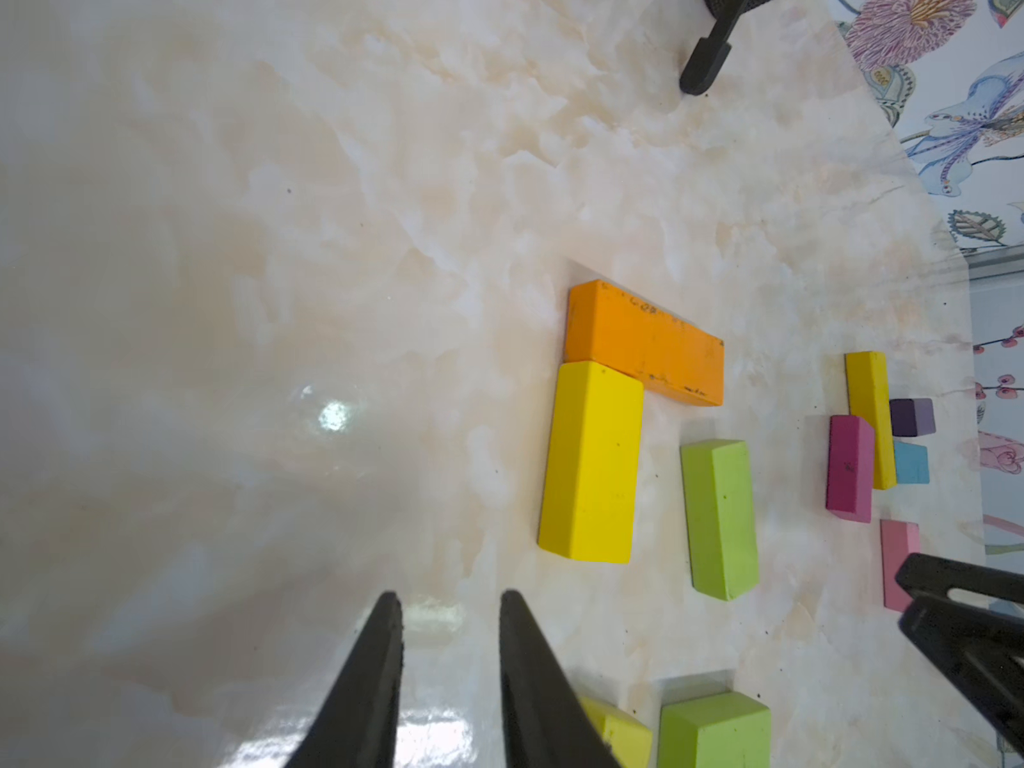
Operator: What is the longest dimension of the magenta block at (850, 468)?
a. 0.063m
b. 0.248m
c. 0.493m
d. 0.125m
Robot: a
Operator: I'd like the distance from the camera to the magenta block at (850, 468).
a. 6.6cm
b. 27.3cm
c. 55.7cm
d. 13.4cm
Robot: b
